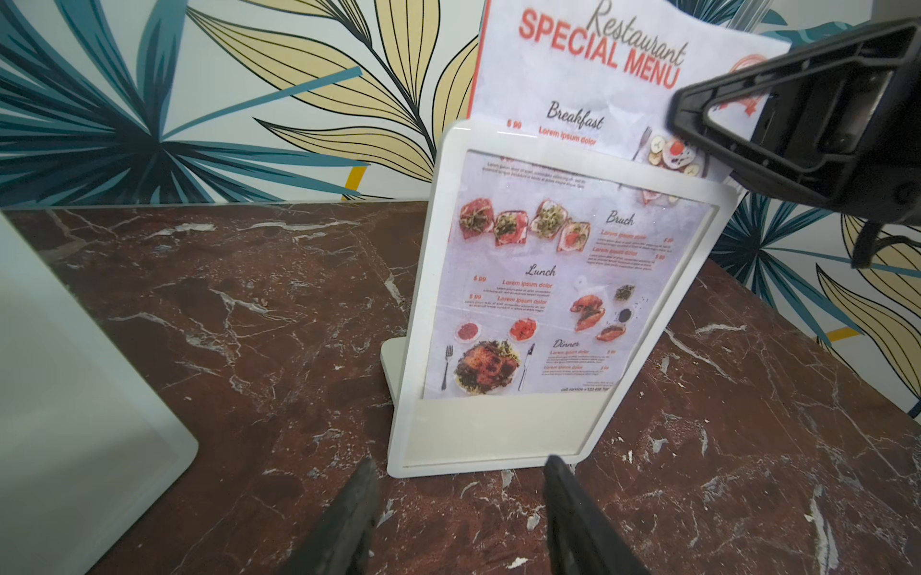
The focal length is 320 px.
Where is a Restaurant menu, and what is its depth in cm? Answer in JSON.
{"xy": [564, 256], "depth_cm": 16.9}
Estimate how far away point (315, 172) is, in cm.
43.2
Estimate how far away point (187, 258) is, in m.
0.31
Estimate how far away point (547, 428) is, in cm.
24.0
